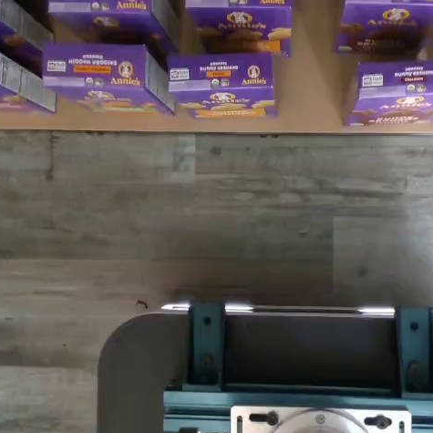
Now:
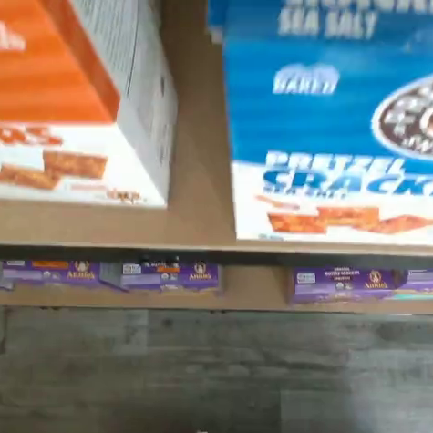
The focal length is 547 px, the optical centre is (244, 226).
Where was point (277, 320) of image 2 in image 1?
[332, 146]
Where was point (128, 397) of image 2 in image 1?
[179, 224]
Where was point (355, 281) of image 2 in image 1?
[428, 82]
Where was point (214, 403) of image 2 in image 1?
[265, 229]
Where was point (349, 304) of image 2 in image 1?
[413, 123]
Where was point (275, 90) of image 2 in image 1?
out of view
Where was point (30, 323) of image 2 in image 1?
[76, 150]
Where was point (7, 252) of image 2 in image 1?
out of view
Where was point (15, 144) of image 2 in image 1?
out of view
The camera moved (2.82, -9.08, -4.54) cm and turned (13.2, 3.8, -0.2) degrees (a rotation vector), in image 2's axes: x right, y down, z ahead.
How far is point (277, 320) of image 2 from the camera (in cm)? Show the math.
In image 1: (332, 146)
Lens distortion: small
Without the rotation = (332, 146) rotated by (-13.2, -3.8, 0.2) degrees = (295, 273)
Parallax in y = 273 − 320 = -47 px
Pixels from centre = 273 − 226 = 47 px
Depth = (focal length × move down − pixels from centre × move ahead) / parallax = (547 × (-9.08) − 47 × (-4.54)) / (-47) = (-4966.76 − (-213.38)) / (-47) = -4753.38 / (-47) = 101.1 cm
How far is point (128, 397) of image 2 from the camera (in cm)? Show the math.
In image 1: (179, 224)
Lens distortion: small
Without the rotation = (179, 224) rotated by (-13.2, -3.8, 0.2) degrees = (139, 353)
Parallax in y = 353 − 397 = -44 px
Pixels from centre = 353 − 226 = 127 px
Depth = (focal length × move down − pixels from centre × move ahead) / parallax = (547 × (-9.08) − 127 × (-4.54)) / (-44) = (-4966.76 − (-576.58)) / (-44) = -4390.18 / (-44) = 99.8 cm
